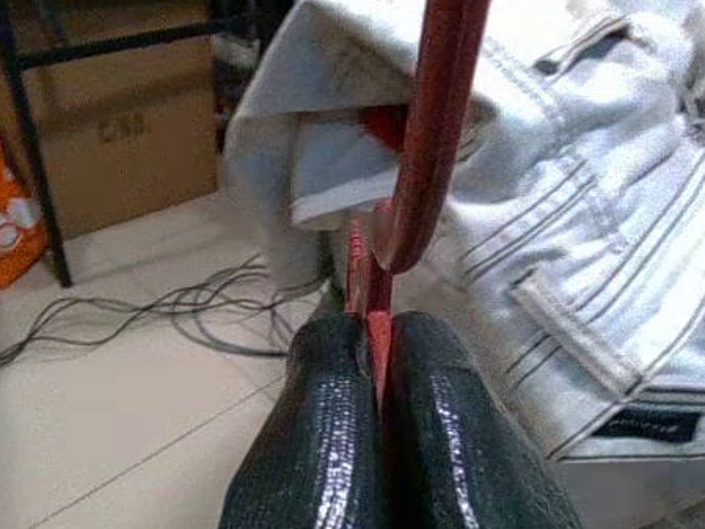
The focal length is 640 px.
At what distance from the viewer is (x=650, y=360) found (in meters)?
0.22

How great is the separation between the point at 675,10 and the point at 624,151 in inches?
7.95

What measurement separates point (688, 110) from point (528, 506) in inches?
12.47

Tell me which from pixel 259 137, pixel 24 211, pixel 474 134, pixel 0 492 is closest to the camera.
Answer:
pixel 474 134

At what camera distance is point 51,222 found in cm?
118.0

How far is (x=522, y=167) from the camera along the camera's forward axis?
0.21 m

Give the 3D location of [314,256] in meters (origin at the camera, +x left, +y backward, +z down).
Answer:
(0.021, -0.356, -0.004)

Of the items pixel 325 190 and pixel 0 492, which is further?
pixel 0 492

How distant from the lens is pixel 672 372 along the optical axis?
22.8 centimetres

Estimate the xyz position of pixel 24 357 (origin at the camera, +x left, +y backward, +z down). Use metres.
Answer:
(0.574, -1.087, 0.163)

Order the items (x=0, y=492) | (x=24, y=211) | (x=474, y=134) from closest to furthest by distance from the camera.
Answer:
(x=474, y=134) < (x=0, y=492) < (x=24, y=211)

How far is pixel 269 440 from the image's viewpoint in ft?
0.22

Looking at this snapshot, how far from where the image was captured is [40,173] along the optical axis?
1.13 meters

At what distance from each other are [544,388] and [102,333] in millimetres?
1075

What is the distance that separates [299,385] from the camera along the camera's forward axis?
73 mm

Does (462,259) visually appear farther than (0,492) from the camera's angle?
No

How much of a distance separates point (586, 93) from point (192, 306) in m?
1.11

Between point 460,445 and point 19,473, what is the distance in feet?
3.34

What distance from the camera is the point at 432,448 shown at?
0.213ft

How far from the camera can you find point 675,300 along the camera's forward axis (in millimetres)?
234

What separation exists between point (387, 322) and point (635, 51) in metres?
0.22

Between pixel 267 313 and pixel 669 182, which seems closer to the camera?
pixel 669 182

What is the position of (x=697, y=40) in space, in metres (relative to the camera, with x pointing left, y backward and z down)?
(-0.185, -0.355, -0.120)
